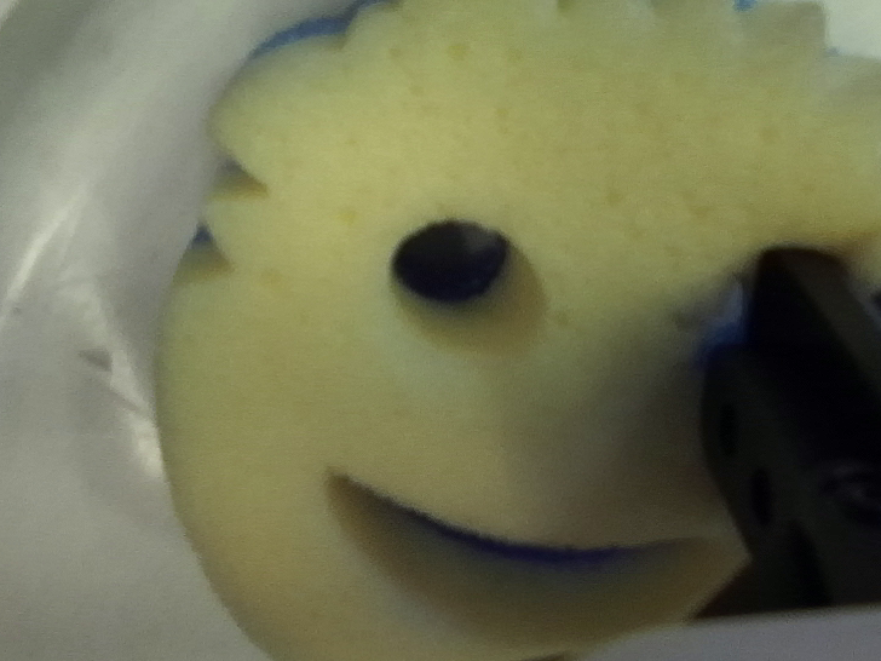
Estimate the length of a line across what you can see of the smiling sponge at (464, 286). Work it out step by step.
Real span ≈ 6.8 cm
Opposite edges: (212, 133), (695, 427)
Span in pixels = √((695 - 212)² + (427 - 133)²) = 565 px
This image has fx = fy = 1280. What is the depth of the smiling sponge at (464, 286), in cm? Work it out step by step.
Depth = focal length × real span / span in pixels = 1280 × 6.8 / 565 = 15.4 cm
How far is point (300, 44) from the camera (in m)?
0.14
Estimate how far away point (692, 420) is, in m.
0.15
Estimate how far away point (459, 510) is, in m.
0.16
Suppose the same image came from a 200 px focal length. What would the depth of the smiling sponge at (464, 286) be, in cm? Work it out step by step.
Depth = focal length × real span / span in pixels = 200 × 6.8 / 565 = 2.4 cm
